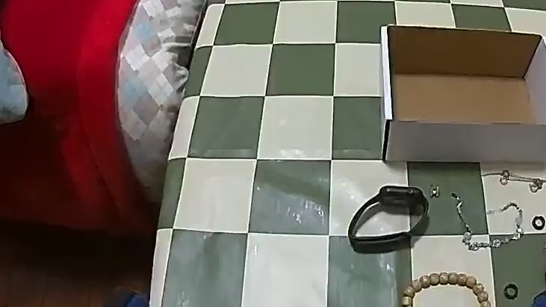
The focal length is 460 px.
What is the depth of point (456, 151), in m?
0.437
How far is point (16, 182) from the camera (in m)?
0.600
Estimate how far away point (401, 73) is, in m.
0.511
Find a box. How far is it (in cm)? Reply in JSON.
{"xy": [465, 94], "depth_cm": 49.7}
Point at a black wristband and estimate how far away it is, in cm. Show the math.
Pixel: (391, 199)
Opposite edges: (352, 219), (427, 219)
Apparent span = 427 - 352 = 75 px
Physical span ≈ 7.1 cm
Depth = focal length * physical span / apparent span = 460 * 7.1 / 75 = 43.5 cm
